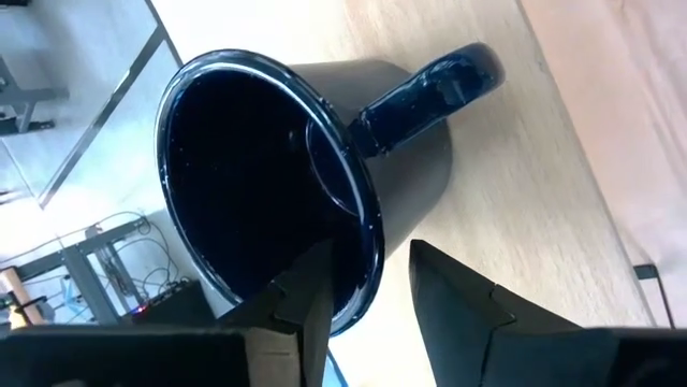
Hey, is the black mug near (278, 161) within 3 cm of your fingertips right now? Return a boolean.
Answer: False
